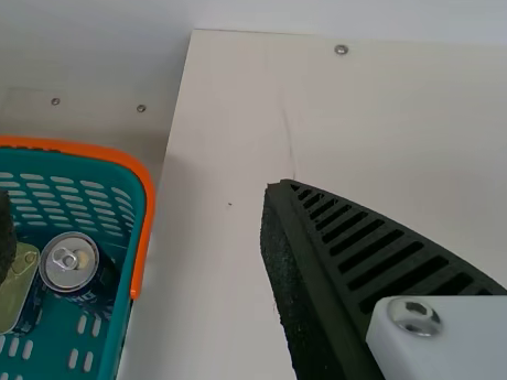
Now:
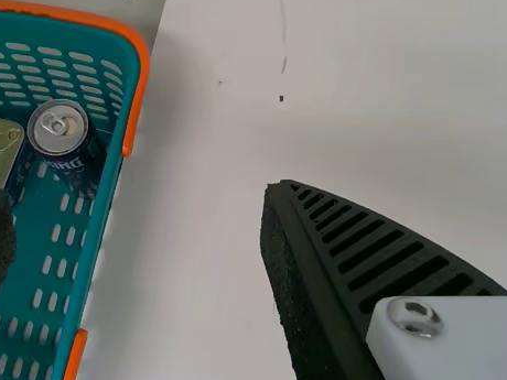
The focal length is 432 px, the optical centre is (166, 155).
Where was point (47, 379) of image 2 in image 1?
out of view
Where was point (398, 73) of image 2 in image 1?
[411, 183]
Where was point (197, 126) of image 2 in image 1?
[209, 251]
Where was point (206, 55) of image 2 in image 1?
[214, 176]
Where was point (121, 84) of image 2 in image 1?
[132, 208]
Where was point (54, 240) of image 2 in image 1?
[72, 367]
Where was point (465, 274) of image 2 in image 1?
on the gripper
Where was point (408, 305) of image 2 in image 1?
on the gripper
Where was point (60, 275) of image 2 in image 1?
out of view
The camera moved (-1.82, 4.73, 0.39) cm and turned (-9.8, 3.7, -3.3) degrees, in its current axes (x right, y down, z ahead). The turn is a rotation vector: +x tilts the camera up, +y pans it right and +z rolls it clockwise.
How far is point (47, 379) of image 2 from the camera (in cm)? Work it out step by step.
Match in image 1: out of view, so can't triangulate
Depth ~ 44.9 cm
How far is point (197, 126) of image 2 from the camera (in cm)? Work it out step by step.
Match in image 1: (209, 251)
Lens distortion: small
Corrected for the turn = (209, 251) rotated by (9.8, -3.7, 3.3) degrees = (177, 177)
Disparity in y = 177 - 126 = 51 px
Pixels from centre = 177 - 155 = 22 px
Depth = (focal length * move down - pixels from centre * move ahead) / disparity = (432 * 4.73 - 22 * 0.39) / 51 = (2043.36 - 8.58) / 51 = 2034.78 / 51 = 39.9 cm
